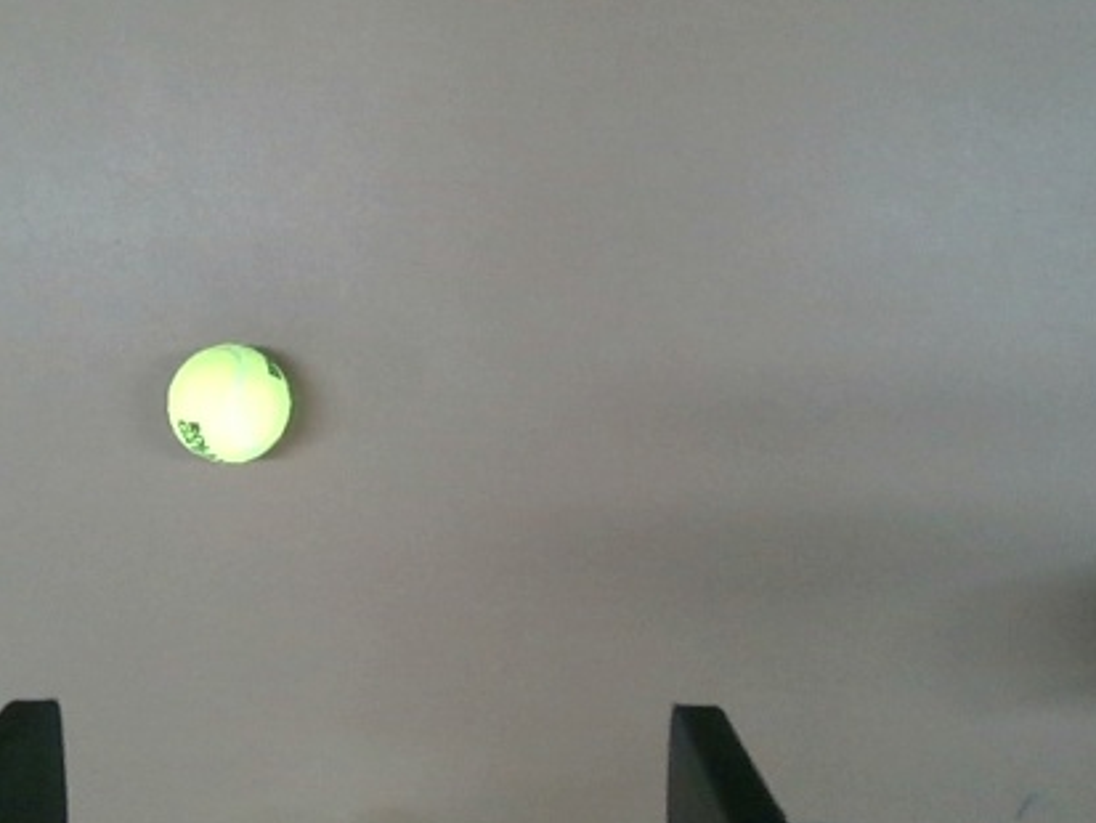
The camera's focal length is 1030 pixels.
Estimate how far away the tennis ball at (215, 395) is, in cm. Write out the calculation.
Physical size ~ 6.6 cm
Opposite edges: (176, 376), (283, 429)
Apparent size = sqrt((283 - 176)**2 + (429 - 376)**2) = 119 px
Distance from the camera = focal length * physical size / apparent size = 1030 * 6.6 / 119 = 57.1 cm
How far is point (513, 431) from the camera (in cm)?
61.8
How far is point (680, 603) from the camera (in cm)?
62.5
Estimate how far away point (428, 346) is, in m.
0.614
